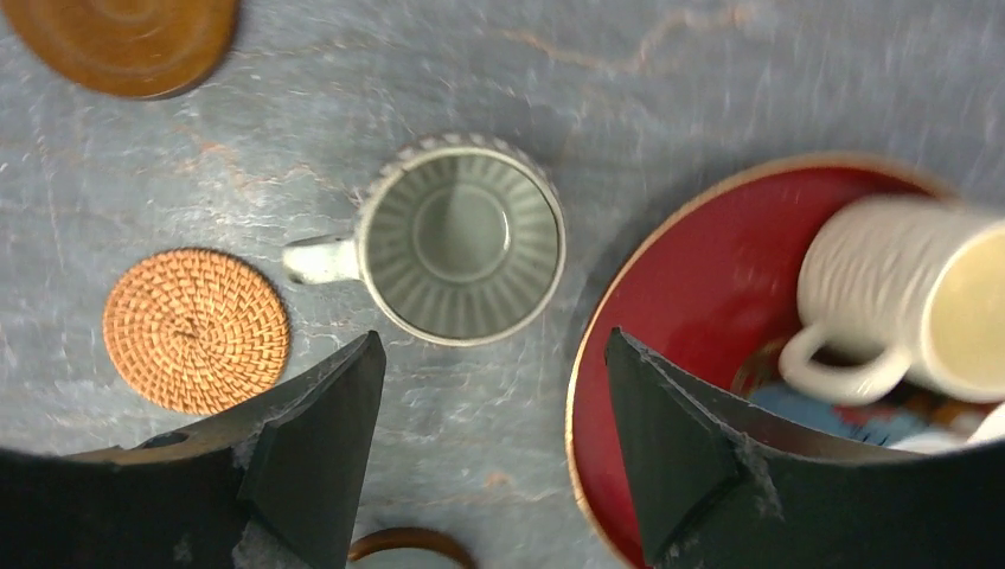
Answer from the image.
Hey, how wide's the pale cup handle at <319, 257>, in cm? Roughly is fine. 2 cm
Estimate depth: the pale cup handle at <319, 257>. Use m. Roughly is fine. 0.21 m
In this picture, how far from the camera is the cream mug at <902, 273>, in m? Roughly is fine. 0.25 m
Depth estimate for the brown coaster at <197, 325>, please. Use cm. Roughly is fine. 29 cm
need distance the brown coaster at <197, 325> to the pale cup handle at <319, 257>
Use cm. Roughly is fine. 12 cm
